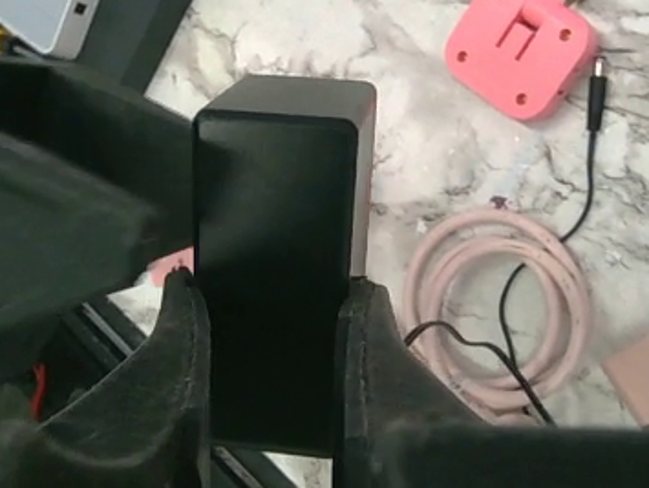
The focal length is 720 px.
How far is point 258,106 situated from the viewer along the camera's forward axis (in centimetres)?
13.0

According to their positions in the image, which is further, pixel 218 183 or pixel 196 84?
pixel 196 84

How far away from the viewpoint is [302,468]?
0.439 meters

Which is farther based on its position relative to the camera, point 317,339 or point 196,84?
point 196,84

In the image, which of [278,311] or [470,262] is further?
[470,262]

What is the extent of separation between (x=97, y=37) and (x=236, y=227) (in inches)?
17.14

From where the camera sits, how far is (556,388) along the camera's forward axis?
0.353 metres

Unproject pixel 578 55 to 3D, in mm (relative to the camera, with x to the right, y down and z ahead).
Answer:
(119, -88, 328)

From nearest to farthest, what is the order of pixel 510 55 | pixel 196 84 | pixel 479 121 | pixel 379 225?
pixel 510 55 → pixel 479 121 → pixel 379 225 → pixel 196 84

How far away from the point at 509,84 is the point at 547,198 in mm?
60

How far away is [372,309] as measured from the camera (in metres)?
0.123

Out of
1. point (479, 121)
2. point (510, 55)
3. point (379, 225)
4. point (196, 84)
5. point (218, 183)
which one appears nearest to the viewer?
point (218, 183)

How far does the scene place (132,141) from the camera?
0.192m

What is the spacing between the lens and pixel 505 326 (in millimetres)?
368

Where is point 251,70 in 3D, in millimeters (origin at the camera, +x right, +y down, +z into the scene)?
(-48, -114, 464)

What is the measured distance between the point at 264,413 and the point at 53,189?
0.062m

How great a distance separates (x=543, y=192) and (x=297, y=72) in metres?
0.174

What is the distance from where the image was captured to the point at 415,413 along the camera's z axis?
79mm

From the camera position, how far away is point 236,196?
0.423 feet

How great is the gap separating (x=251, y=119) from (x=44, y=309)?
0.046 metres

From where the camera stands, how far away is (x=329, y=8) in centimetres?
43.0

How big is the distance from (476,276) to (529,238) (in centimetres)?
3.5

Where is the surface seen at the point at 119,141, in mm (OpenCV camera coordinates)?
(-55, -28, 193)
